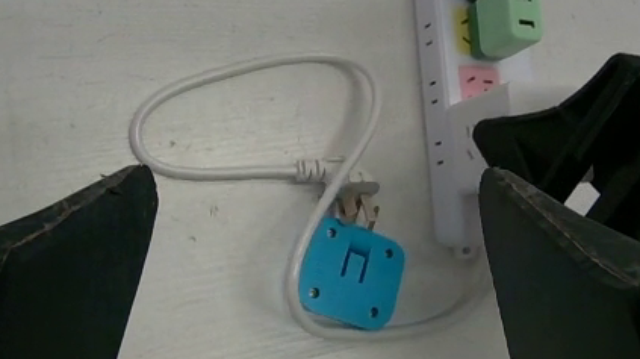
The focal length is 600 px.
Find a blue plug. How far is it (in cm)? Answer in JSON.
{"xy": [350, 284], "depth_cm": 35.0}
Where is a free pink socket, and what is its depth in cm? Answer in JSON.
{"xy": [477, 79], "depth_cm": 40.3}
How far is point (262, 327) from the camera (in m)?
0.340
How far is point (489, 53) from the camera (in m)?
0.398
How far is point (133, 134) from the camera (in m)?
0.335
